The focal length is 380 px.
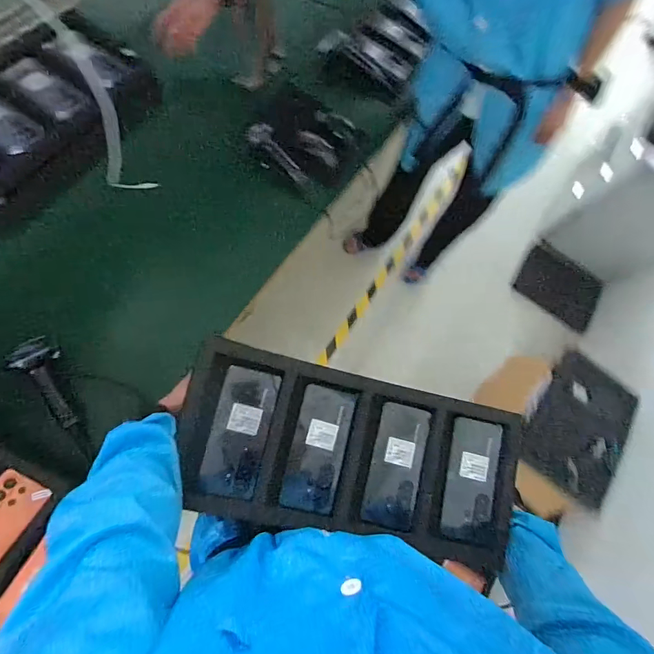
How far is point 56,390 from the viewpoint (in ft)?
2.237

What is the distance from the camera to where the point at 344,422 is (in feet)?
1.825

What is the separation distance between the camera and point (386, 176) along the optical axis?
1.458 metres

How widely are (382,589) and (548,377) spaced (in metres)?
1.053

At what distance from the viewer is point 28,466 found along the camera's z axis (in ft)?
1.974

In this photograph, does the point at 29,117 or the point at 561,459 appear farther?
the point at 561,459

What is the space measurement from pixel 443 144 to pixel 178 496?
1.178 metres

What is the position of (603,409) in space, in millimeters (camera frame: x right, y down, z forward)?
(812, 242, 1124)

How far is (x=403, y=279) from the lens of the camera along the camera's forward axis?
1730 mm

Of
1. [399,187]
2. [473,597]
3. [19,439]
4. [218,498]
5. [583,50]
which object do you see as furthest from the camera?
[399,187]

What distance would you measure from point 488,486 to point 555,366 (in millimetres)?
813

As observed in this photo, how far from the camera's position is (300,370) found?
0.549 meters

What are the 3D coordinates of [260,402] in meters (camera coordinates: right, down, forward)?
(-0.092, 0.106, 0.536)

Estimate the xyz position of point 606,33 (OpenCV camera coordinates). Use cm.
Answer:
(59.8, -62.8, 82.5)

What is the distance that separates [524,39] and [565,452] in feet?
3.518

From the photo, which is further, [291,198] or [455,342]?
[455,342]

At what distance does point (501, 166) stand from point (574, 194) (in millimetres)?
1091

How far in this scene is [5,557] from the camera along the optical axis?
56.4 cm

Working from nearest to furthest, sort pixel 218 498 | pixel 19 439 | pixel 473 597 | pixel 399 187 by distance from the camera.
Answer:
pixel 473 597 → pixel 218 498 → pixel 19 439 → pixel 399 187

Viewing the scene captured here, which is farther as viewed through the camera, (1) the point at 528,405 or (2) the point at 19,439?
(1) the point at 528,405

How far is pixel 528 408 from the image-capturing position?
1.228 metres

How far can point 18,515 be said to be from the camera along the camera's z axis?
0.578 m

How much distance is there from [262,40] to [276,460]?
948 millimetres
